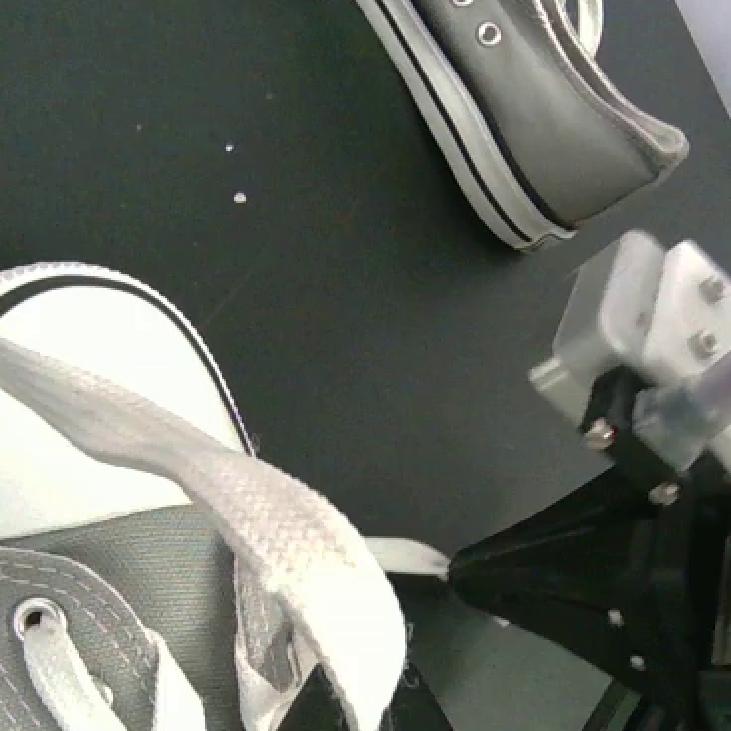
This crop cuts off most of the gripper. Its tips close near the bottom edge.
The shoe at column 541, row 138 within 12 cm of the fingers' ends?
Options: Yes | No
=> No
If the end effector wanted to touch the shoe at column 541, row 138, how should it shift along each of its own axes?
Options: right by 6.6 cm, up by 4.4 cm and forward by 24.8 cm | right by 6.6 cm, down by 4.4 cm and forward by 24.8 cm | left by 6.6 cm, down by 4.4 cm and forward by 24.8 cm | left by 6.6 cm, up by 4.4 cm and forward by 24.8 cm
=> right by 6.6 cm, up by 4.4 cm and forward by 24.8 cm
